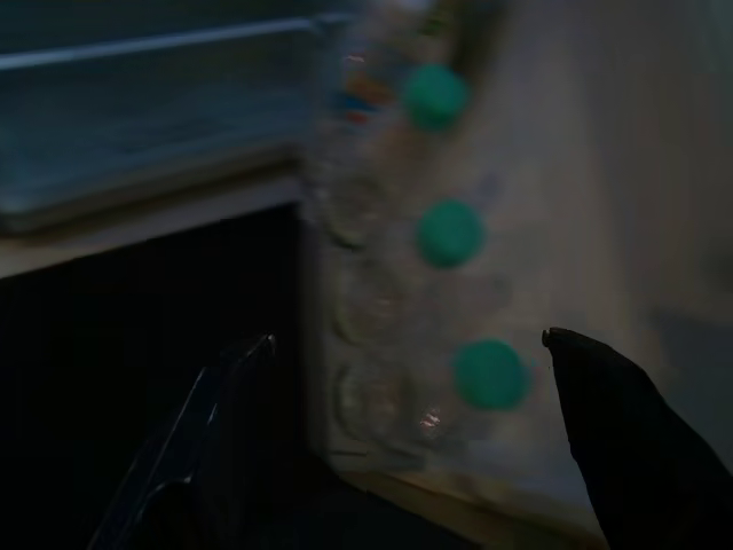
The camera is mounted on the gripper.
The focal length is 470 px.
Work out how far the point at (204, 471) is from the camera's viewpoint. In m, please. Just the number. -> 0.069
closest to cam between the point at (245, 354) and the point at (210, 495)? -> point at (210, 495)
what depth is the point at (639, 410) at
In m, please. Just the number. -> 0.077
